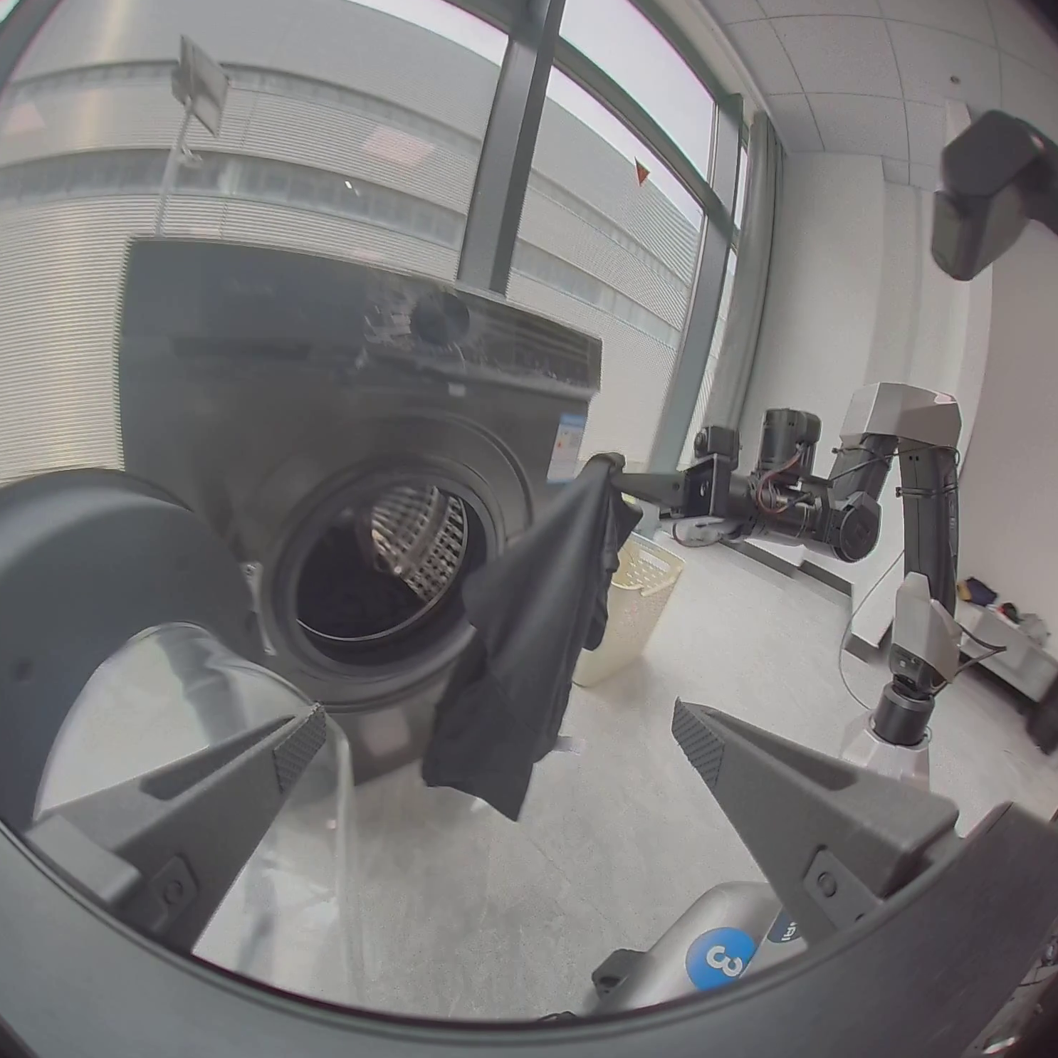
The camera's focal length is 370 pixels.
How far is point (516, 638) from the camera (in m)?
0.328
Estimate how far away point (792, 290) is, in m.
1.613
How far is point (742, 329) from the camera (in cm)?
172.5
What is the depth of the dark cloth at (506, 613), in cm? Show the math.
Actual span ≈ 12.9 cm
Opposite edges: (462, 595), (589, 648)
Apparent span = √((589 − 462)² + (648 − 595)²) = 138 px
Depth = focal length × actual span ÷ apparent span = 370 × 12.9 ÷ 138 = 34.6 cm
